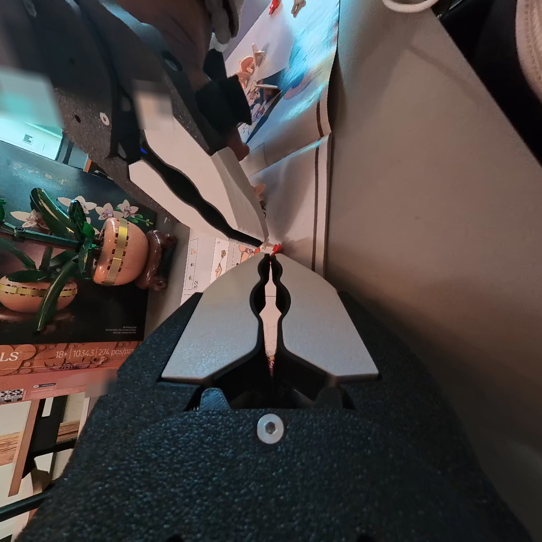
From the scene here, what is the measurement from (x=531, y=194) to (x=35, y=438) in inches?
77.32

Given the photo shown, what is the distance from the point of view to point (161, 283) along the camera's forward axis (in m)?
0.284

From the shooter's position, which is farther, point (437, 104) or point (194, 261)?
point (194, 261)

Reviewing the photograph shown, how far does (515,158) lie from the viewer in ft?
0.257

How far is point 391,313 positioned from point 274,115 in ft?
0.563

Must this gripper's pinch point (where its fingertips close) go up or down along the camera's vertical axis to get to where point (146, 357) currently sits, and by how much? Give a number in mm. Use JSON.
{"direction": "down", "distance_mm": 35}

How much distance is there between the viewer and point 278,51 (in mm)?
202

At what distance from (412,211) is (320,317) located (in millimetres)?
63

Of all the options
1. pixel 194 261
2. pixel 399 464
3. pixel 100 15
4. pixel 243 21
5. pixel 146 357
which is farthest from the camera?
pixel 243 21

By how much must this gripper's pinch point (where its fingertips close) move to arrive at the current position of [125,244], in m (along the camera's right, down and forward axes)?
(-0.160, -0.020, 0.105)

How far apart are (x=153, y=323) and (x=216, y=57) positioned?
0.930 feet

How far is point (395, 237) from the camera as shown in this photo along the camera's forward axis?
101mm

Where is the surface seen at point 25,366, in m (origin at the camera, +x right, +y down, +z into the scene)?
(-0.251, 0.098, 0.233)

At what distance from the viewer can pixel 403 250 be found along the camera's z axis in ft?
0.323

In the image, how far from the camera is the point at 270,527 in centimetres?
3.8

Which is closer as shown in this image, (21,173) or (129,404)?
(129,404)

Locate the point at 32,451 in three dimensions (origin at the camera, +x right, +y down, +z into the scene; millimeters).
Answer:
(-1239, 938, 1183)

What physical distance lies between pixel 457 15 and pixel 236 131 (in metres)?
0.114

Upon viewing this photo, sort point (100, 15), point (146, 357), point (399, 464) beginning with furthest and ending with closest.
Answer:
1. point (100, 15)
2. point (146, 357)
3. point (399, 464)

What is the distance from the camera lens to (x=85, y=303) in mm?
282

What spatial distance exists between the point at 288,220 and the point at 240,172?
0.044 metres

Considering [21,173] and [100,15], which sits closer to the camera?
[100,15]

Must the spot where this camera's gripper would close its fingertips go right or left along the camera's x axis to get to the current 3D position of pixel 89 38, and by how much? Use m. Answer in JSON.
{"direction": "left", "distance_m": 0.076}

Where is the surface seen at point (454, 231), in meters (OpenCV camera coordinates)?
(0.070, -0.015, 0.087)

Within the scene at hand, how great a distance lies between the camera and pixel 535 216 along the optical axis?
0.237 ft

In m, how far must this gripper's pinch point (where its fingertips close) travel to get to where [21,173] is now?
0.348

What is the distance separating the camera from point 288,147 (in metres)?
0.163
